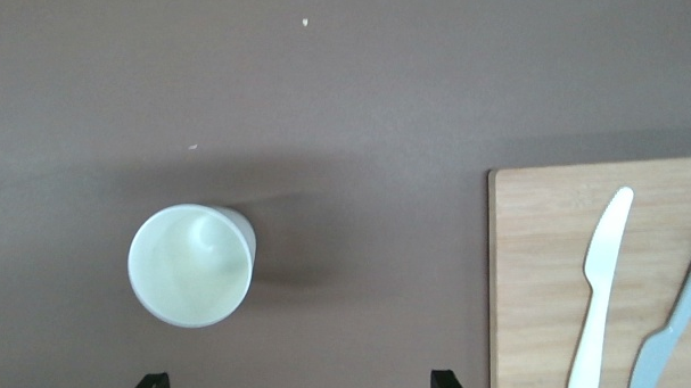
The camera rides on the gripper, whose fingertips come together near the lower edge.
The separation between the fingertips and the white plastic knife near (598, 297) measures 11 inches.
The sideways correction needed to align the end effector with the wooden cutting board near (532, 286) is 7 inches right.
